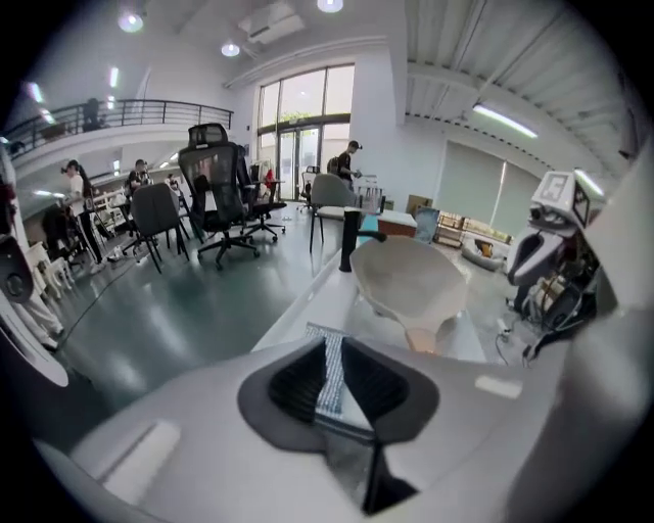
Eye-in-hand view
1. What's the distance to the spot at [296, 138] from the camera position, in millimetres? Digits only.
4073
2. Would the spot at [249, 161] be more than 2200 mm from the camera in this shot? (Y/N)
Y.
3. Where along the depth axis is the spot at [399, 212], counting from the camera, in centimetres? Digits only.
174.0
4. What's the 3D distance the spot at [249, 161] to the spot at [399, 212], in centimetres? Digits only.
560.6
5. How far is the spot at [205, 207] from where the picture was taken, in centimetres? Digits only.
103.8
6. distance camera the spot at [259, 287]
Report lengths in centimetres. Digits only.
113.5
